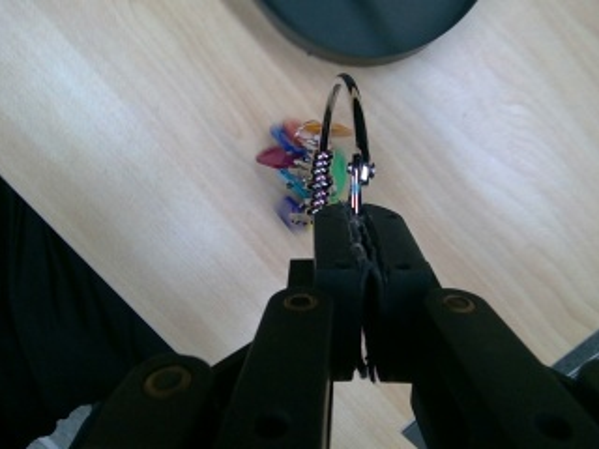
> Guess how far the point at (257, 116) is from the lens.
0.27 m
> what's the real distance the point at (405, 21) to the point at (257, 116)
0.11 m
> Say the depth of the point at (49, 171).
0.27 m
